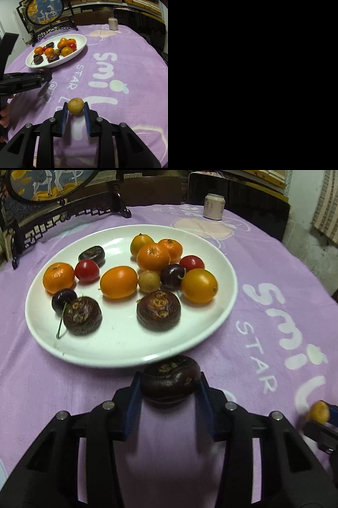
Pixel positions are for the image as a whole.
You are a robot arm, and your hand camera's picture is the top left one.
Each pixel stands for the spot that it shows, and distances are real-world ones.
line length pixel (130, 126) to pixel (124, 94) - 61 mm
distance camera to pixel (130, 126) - 98 mm
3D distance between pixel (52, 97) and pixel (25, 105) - 82 mm
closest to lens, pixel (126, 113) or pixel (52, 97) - pixel (126, 113)
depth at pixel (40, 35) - 503 mm
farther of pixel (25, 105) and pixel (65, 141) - pixel (25, 105)
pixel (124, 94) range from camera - 137 mm
